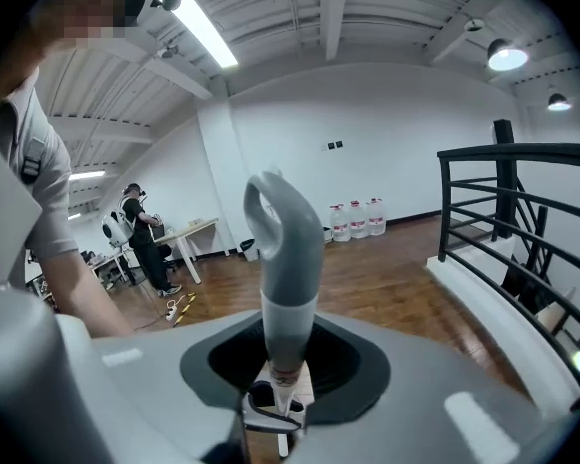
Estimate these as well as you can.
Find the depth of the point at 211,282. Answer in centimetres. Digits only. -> 188
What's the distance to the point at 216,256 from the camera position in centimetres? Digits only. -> 284
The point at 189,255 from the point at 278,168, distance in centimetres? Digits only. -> 260
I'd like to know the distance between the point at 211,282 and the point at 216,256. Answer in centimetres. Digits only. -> 106
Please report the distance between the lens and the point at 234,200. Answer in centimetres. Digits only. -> 223
